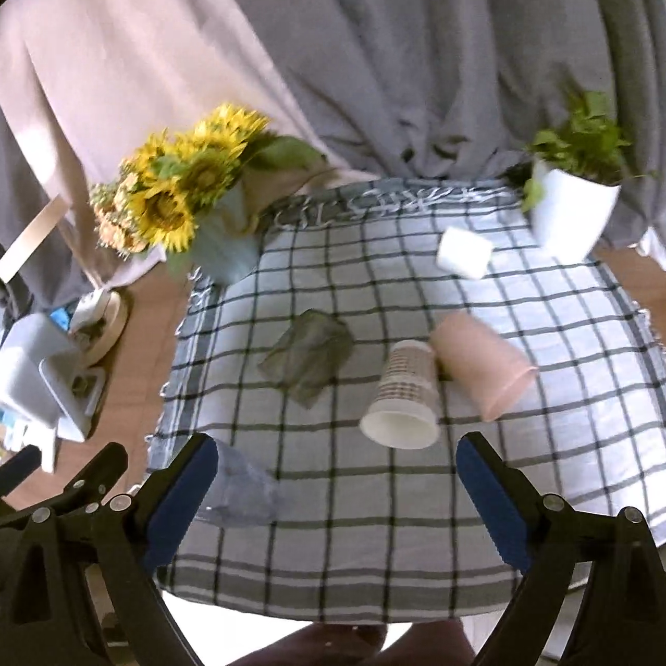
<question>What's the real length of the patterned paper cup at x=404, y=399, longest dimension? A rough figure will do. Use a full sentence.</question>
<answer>Physically, the patterned paper cup at x=404, y=399 is about 11 cm in length.</answer>
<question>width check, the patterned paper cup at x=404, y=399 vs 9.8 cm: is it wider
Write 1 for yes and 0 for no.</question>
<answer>0</answer>
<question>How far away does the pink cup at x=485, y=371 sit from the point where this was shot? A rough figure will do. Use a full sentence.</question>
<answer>From the lens, the pink cup at x=485, y=371 is about 27 cm away.</answer>
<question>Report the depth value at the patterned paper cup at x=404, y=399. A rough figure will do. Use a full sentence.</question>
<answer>In this image, the depth of the patterned paper cup at x=404, y=399 is roughly 27 cm.</answer>
